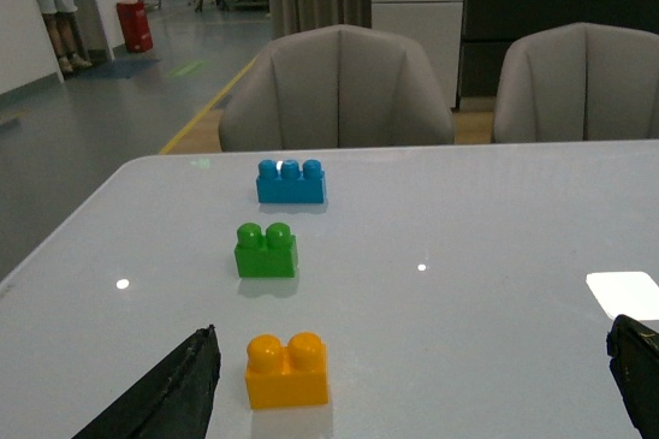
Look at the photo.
What advance is still needed to bring the fingertips level with the yellow block located at (286, 371)? I need it in millimeters.
Approximately 188 mm.
What two moves in the plane normal to the approach direction would put the TCP in line with the yellow block located at (286, 371)? I need it in millimeters.
Left: 63 mm and down: 220 mm.
